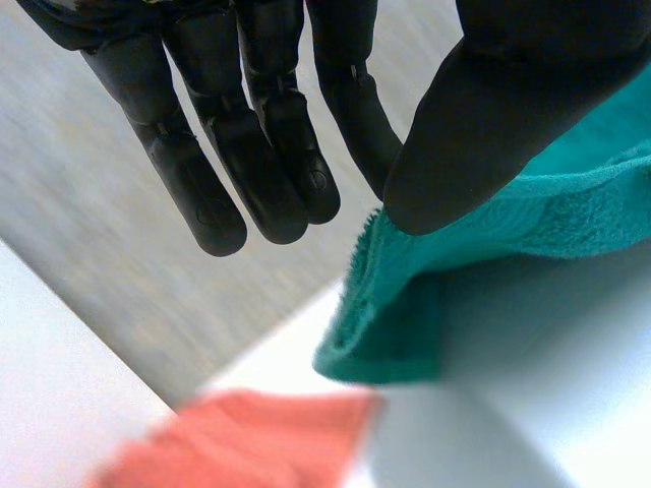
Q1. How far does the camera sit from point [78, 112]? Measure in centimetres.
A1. 55.7

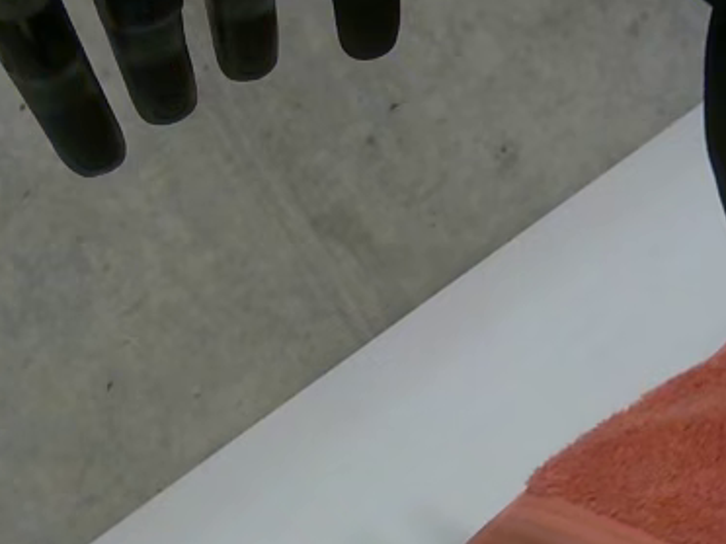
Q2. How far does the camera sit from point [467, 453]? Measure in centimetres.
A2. 38.6

